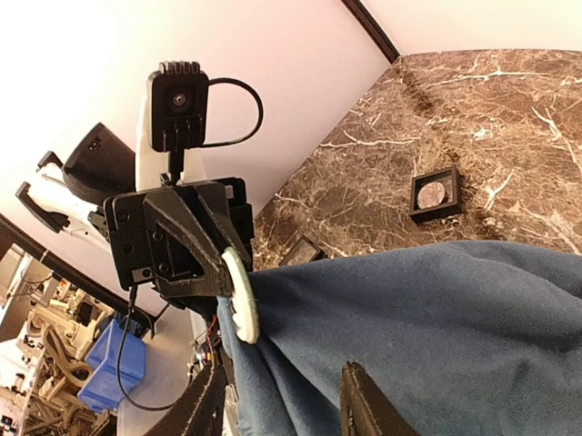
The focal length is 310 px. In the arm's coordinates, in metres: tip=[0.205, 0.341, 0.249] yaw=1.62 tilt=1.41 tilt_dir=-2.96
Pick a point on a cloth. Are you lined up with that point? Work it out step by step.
Cloth: pixel (500, 372)
Going straight down, the gripper lands at: (452, 435)
Gap right in the picture: about 0.060 m
Gap up in the picture: about 0.017 m
Picture right, in the arm's axes = (cos(yaw), sin(yaw)) = (cos(1.62), sin(1.62)) = (-0.049, 0.999)
Picture up, in the arm's axes = (-sin(yaw), cos(yaw)) = (-0.999, -0.049)
Move = gap right * picture right + gap up * picture up = 0.060 * (-0.049, 0.999) + 0.017 * (-0.999, -0.049) = (-0.020, 0.059) m
Goal = tip + move = (0.205, 0.341) + (-0.020, 0.059) = (0.185, 0.400) m
Length of the move = sqrt((-0.020)^2 + 0.059^2) = 0.062 m
Lined up (within 0.02 m)? 0.062 >= 0.02, so no
